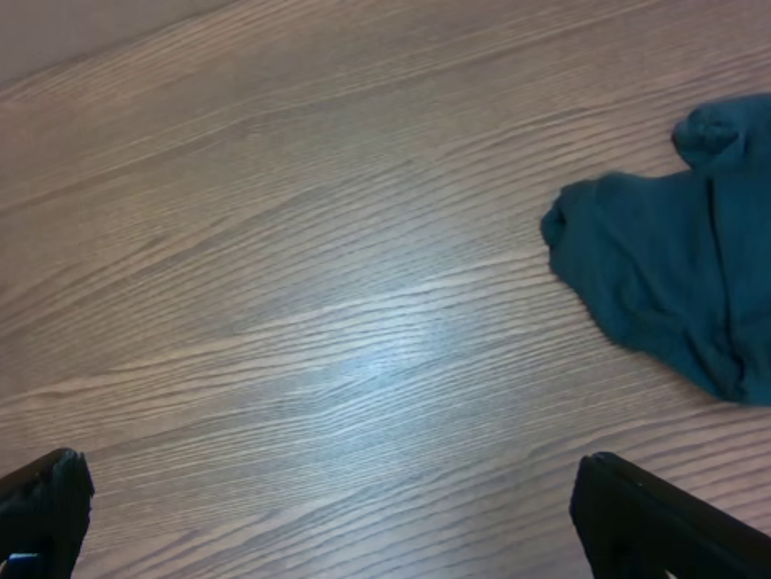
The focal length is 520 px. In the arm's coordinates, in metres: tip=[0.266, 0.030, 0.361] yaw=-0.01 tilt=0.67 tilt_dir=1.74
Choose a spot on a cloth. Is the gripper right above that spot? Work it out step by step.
Cloth: pixel (701, 251)
Spot straight below the gripper: (394, 423)
Error right in the image ≈ 0.252 m
Error up in the image ≈ 0.137 m
Image right, in the arm's axes = (cos(yaw), sin(yaw)) = (cos(-0.01), sin(-0.01)) = (1.000, -0.010)
Image up, in the arm's axes = (-sin(yaw), cos(yaw)) = (0.010, 1.000)
Move = error right × image right + error up × image up = 0.252 × (1.000, -0.010) + 0.137 × (0.010, 1.000) = (0.253, 0.134) m
Goal = tip + move = (0.266, 0.030) + (0.253, 0.134) = (0.519, 0.164) m
Length of the move = √(0.253² + 0.134²) = 0.286 m
Lined up (within 0.02 m)? 0.286 ≥ 0.02, so no
